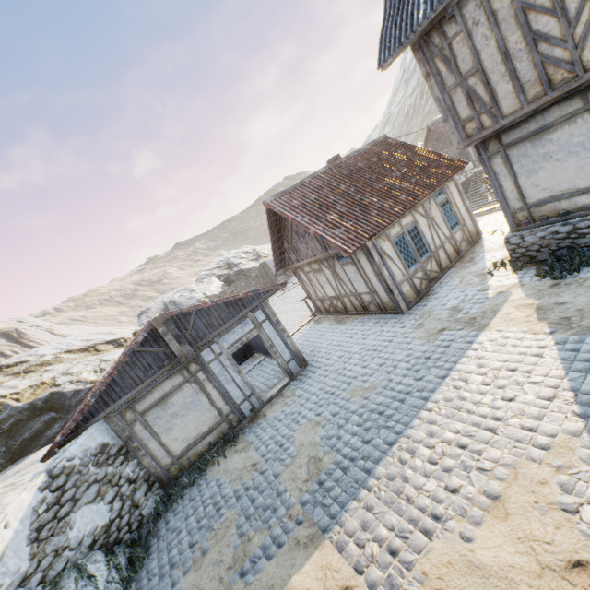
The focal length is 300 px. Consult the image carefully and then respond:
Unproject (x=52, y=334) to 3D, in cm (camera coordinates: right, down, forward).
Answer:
(-3577, 577, 4344)

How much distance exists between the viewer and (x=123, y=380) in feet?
27.6

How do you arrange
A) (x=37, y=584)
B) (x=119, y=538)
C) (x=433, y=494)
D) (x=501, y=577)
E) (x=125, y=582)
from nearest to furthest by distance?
(x=501, y=577)
(x=433, y=494)
(x=37, y=584)
(x=125, y=582)
(x=119, y=538)

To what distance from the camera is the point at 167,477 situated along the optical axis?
28.6 ft

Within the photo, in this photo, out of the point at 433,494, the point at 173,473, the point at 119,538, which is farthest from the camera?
the point at 173,473

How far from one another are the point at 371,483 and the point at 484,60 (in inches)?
372

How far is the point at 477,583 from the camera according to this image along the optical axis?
350 centimetres

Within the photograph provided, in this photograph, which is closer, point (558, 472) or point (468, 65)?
point (558, 472)

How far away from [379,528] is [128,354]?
732 centimetres

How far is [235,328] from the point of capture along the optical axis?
9.95 metres

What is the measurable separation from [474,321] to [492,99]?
17.9ft

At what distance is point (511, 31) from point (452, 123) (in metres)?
2.04

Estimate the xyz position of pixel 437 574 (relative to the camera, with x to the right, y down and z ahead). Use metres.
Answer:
(1.82, 3.57, 3.77)

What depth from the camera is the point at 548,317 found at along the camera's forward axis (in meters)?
6.57

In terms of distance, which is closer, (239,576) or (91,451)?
(239,576)

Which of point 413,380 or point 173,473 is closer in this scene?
point 413,380

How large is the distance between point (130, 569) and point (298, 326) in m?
10.9

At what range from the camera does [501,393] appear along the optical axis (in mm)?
5547

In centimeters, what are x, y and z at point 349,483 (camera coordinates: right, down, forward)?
(105, 361, 565)

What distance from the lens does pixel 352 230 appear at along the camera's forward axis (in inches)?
398

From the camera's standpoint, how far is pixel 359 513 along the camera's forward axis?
5027 mm

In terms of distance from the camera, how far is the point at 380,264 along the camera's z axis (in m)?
10.1

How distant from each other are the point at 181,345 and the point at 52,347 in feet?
63.0
